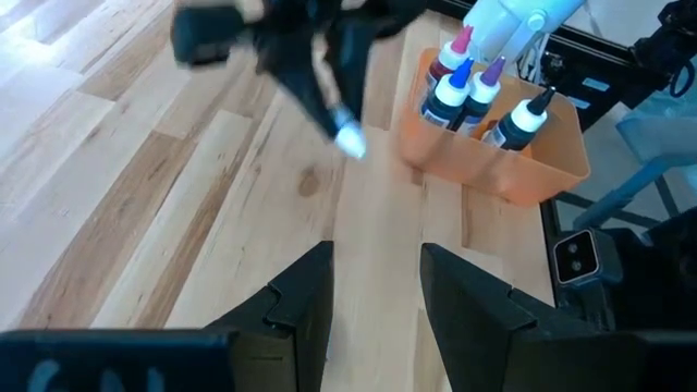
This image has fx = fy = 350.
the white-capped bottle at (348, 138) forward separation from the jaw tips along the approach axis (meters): 0.16
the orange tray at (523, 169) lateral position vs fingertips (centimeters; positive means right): 15
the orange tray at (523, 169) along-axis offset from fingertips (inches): 9
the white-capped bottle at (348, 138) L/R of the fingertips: left
